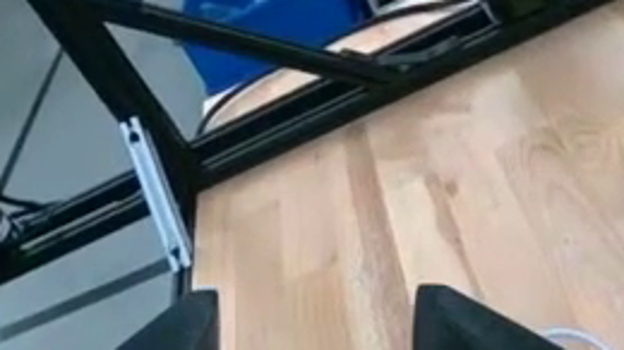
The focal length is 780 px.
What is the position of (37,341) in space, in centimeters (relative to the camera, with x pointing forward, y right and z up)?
(228.8, -83.6, -50.7)

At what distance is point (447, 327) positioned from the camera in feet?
0.304

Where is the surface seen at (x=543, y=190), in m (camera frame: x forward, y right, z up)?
(0.572, 0.163, -0.011)

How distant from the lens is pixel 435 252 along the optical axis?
0.575m

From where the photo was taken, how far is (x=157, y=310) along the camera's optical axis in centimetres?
214.3

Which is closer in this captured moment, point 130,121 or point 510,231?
point 510,231

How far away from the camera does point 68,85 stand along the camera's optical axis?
12.144 ft

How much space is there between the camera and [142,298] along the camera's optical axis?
2217 mm

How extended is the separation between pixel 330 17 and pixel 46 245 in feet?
5.582

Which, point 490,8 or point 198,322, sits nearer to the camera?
point 198,322

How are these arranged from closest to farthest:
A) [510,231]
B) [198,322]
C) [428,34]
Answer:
[198,322] → [510,231] → [428,34]

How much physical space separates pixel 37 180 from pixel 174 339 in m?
3.156

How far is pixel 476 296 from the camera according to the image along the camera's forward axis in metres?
0.528

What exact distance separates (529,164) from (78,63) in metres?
0.396

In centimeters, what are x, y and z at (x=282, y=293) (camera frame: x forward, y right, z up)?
(61.8, -2.5, -9.4)

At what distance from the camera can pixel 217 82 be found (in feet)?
8.126

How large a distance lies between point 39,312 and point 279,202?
1.941m

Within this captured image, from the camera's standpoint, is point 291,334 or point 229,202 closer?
point 291,334

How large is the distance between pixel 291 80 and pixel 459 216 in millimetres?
322

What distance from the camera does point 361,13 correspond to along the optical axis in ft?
7.987

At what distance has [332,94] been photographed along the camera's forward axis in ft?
2.556

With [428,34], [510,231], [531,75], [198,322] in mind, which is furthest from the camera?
[428,34]

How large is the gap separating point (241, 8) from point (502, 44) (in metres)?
1.979
